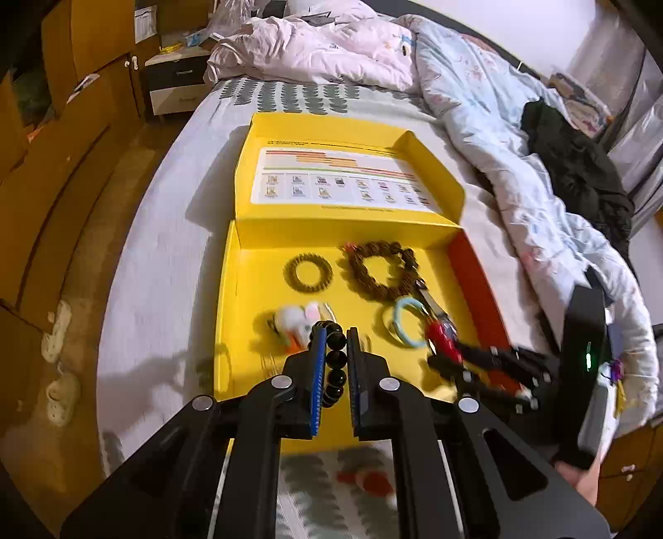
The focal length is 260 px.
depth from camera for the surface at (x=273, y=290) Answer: Roughly 30.0 centimeters
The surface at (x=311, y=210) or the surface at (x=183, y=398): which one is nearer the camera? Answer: The surface at (x=183, y=398)
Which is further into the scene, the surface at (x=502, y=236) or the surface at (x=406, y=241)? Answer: The surface at (x=502, y=236)
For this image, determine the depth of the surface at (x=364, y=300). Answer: Roughly 31.0 centimeters
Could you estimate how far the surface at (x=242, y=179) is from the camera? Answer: Roughly 29.5 centimeters
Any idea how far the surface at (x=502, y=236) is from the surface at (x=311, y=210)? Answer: Roughly 39.1 centimeters
